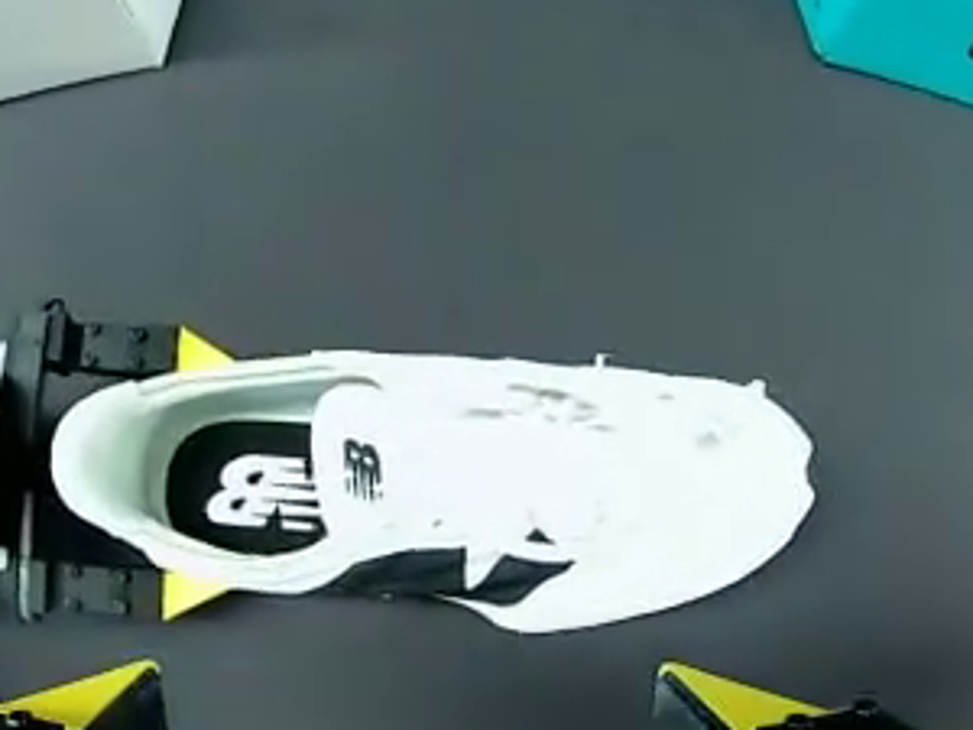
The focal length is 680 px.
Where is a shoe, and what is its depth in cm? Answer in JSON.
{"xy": [546, 498], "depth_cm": 22.2}
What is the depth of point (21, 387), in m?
0.24
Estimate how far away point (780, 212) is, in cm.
31.2
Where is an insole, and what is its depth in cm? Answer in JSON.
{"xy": [244, 498], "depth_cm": 27.0}
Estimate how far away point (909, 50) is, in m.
0.28
